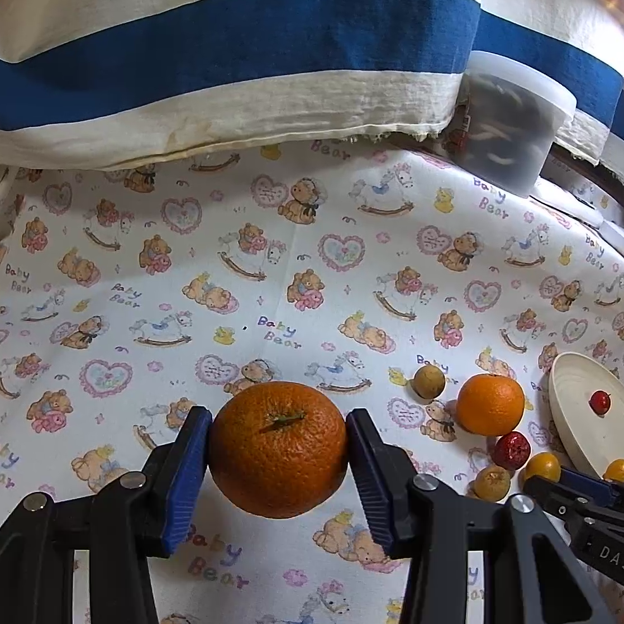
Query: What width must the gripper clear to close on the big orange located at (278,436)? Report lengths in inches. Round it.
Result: 2 inches
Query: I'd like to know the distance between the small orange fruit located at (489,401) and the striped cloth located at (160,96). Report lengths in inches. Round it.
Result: 11 inches
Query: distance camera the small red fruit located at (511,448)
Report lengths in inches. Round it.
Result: 7 inches
